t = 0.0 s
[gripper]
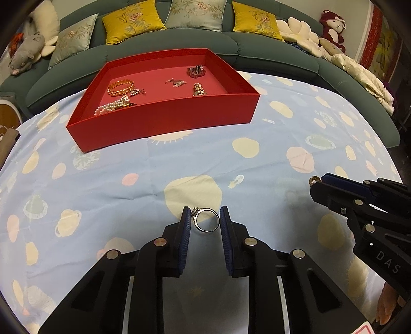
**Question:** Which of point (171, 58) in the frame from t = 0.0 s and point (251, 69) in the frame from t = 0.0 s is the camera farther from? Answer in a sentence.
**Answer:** For point (171, 58) in the frame from t = 0.0 s versus point (251, 69) in the frame from t = 0.0 s, the deeper object is point (251, 69) in the frame from t = 0.0 s.

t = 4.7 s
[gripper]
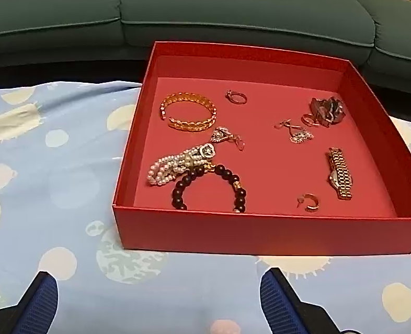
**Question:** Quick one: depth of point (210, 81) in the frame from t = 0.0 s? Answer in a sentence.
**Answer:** The range from the camera to point (210, 81) in the frame from t = 0.0 s is 27.9 centimetres.

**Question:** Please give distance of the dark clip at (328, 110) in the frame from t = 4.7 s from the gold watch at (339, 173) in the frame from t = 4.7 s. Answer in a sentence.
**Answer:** Measured in 3D, the distance from the dark clip at (328, 110) in the frame from t = 4.7 s to the gold watch at (339, 173) in the frame from t = 4.7 s is 9.8 centimetres.

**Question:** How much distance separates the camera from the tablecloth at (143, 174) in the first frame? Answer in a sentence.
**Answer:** From the lens, the tablecloth at (143, 174) in the first frame is about 15.7 centimetres away.

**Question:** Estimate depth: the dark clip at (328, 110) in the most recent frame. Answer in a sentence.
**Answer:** The scene depth at the dark clip at (328, 110) in the most recent frame is 34.4 centimetres.

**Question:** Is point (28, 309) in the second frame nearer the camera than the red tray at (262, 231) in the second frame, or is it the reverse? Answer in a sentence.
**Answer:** Comparing point (28, 309) in the second frame and the red tray at (262, 231) in the second frame, the smaller distance from the camera belongs to point (28, 309) in the second frame.

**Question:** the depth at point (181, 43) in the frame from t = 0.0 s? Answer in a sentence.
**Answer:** The distance between the lens and point (181, 43) in the frame from t = 0.0 s is 59.7 centimetres.

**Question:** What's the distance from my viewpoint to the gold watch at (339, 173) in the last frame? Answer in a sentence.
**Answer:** The range from the camera to the gold watch at (339, 173) in the last frame is 27.6 centimetres.

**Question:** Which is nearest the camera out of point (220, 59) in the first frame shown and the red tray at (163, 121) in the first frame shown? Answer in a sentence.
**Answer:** Of point (220, 59) in the first frame shown and the red tray at (163, 121) in the first frame shown, nearest the camera position is the red tray at (163, 121) in the first frame shown.

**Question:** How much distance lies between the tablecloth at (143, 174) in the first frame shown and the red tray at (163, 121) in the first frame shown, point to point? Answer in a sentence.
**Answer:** Measured point to point, the tablecloth at (143, 174) in the first frame shown and the red tray at (163, 121) in the first frame shown are 6.5 centimetres apart.

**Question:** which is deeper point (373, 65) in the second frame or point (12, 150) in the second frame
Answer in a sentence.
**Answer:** Given point (373, 65) in the second frame and point (12, 150) in the second frame, the farther one from the lens is point (373, 65) in the second frame.

